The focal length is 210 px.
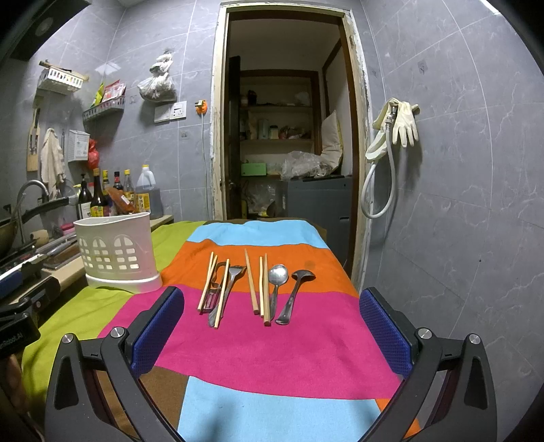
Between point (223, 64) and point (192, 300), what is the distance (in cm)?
104.3

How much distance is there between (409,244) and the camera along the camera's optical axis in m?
0.75

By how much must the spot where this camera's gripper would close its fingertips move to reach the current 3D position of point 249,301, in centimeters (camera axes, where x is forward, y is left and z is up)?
(15.9, 3.1, -7.1)

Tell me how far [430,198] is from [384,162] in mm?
315

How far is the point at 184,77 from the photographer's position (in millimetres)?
760

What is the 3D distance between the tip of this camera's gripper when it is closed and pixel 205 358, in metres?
0.13

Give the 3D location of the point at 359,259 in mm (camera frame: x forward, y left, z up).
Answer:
(1039, -481, -176)

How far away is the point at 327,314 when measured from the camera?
0.25 meters

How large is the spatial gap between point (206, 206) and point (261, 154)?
1390 millimetres

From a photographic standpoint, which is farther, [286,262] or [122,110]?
[122,110]

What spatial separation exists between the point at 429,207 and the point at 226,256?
72.7 cm

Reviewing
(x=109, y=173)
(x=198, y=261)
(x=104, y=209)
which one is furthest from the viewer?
(x=109, y=173)

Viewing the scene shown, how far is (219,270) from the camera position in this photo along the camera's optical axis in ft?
1.27

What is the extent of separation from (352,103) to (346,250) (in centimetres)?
97.3

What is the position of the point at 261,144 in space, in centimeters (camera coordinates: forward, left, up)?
(209.9, 9.2, 87.3)

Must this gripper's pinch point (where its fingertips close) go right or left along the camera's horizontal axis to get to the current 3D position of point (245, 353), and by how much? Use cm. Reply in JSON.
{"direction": "left", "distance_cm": 2.7}

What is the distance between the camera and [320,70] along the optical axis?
69.02 inches

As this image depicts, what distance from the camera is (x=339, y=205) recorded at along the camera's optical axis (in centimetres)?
133.5

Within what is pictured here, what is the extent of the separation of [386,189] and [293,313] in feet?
2.88

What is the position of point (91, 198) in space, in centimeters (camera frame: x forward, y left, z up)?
(71.8, 85.1, 13.7)

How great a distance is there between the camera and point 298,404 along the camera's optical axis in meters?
0.13

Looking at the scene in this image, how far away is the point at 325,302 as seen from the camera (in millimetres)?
271

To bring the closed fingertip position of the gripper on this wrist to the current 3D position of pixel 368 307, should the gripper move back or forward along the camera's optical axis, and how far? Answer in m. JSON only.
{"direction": "back", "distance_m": 0.034}

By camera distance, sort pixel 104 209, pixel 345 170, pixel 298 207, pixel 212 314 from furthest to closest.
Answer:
pixel 345 170 > pixel 298 207 > pixel 104 209 > pixel 212 314

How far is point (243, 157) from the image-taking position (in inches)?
83.87

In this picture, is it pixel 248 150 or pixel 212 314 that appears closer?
pixel 212 314

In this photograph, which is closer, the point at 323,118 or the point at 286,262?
the point at 286,262
